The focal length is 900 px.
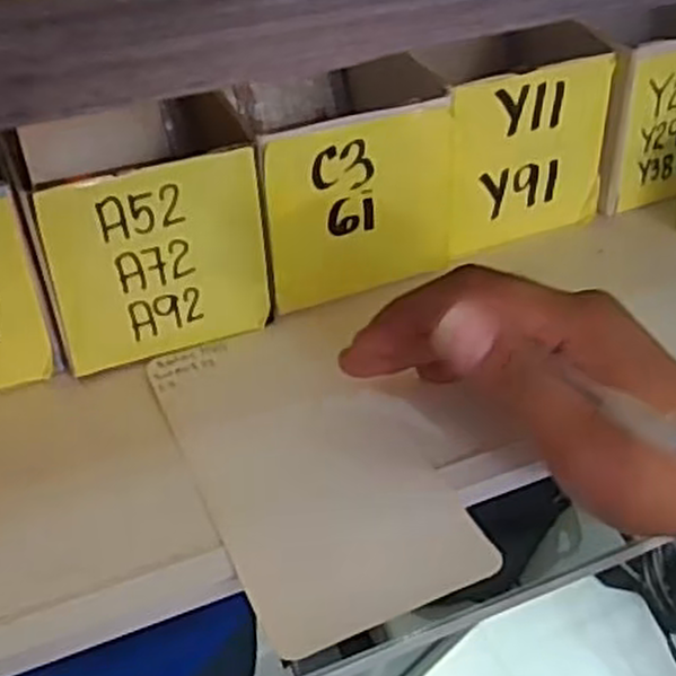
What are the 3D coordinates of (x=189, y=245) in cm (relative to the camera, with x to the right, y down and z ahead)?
(-6.3, -3.9, 38.6)

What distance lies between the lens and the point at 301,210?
403 mm

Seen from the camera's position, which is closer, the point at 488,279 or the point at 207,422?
the point at 488,279

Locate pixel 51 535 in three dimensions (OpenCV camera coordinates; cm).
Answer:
(-10.6, 7.3, 33.8)

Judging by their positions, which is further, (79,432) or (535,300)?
(79,432)

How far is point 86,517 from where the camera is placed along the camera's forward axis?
0.34 meters

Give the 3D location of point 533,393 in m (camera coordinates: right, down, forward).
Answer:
(0.063, 0.018, 0.288)

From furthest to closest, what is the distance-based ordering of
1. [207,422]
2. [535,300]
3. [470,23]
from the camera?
[207,422] → [535,300] → [470,23]

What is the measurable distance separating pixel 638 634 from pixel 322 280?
602mm

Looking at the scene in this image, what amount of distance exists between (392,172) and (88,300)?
14.5cm

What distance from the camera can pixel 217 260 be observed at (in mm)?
396

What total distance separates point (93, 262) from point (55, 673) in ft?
1.67

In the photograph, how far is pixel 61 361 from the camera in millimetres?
400

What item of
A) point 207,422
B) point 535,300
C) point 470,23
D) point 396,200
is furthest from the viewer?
point 396,200

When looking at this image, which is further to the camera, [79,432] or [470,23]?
[79,432]

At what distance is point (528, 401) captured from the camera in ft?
0.95

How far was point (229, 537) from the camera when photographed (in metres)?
0.33

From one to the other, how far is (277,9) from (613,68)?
1.146 ft

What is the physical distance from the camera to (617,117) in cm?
45.8

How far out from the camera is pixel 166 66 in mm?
131

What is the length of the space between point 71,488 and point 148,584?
0.189 ft

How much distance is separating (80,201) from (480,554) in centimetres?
20.2

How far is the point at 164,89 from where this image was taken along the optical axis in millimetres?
133
